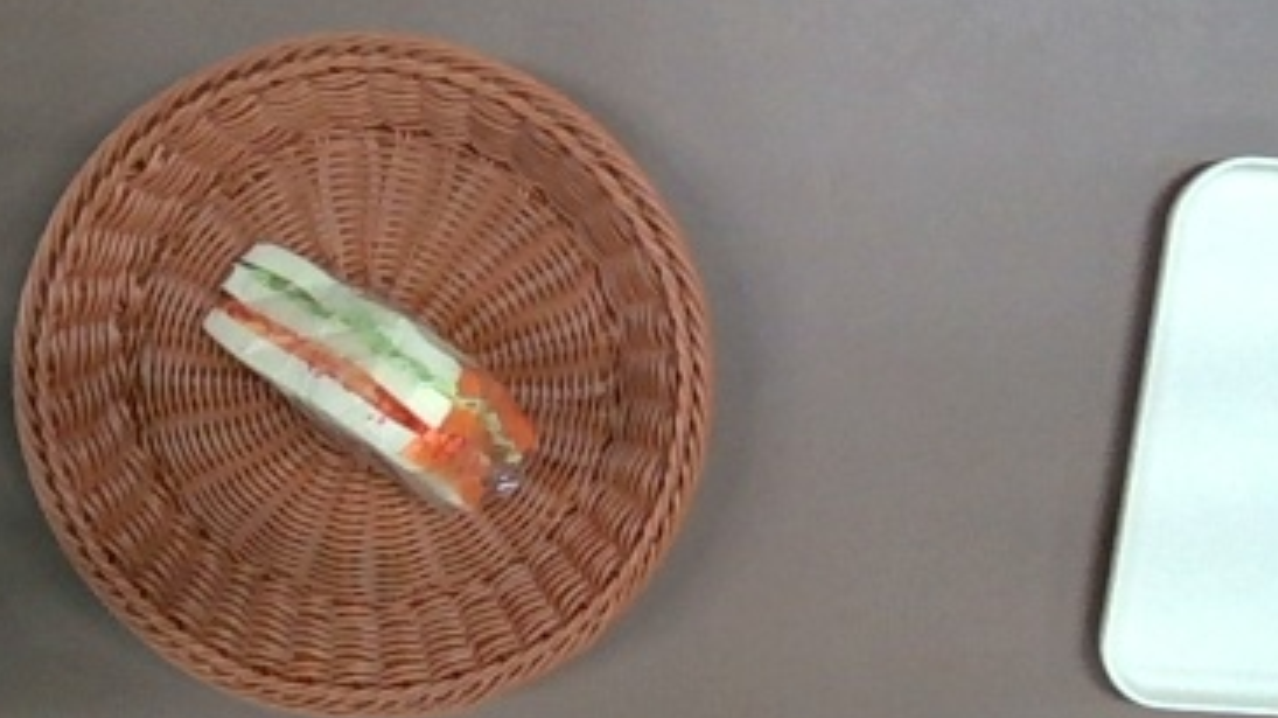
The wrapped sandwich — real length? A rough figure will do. ~16 cm
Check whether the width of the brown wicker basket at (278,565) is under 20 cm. no
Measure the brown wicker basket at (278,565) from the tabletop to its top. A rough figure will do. ~6 cm
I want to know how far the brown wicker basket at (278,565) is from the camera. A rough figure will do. ~62 cm
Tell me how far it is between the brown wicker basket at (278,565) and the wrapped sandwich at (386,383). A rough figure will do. ~11 cm
